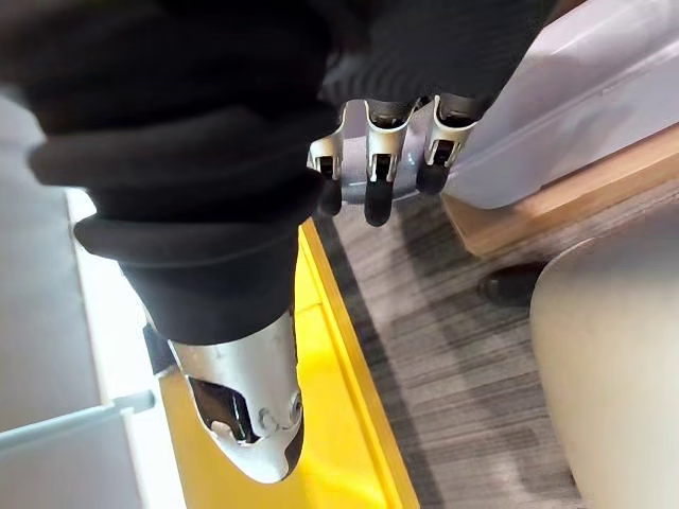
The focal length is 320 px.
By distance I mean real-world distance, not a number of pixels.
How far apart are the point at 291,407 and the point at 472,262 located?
1.813ft

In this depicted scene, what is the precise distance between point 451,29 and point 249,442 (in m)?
0.10

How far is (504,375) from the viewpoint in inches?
21.11

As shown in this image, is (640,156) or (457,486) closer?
(640,156)

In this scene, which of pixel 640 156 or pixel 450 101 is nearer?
pixel 450 101

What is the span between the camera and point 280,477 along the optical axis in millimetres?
100

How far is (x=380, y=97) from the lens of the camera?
76 mm

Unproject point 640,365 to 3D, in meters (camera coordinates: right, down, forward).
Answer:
(0.099, 0.032, 0.103)

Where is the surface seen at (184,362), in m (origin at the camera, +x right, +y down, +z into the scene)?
(-0.034, 0.022, 0.074)

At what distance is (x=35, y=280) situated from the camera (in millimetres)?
888

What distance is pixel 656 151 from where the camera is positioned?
1.088ft

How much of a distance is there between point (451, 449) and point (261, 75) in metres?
0.67

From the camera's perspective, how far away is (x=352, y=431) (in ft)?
1.53

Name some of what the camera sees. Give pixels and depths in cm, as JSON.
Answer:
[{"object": "floor", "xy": [447, 350], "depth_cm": 58.2}]

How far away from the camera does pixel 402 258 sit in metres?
0.64

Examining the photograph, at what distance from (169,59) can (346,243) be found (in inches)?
26.09

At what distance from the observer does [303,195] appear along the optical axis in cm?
6.4

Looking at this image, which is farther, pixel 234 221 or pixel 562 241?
pixel 562 241
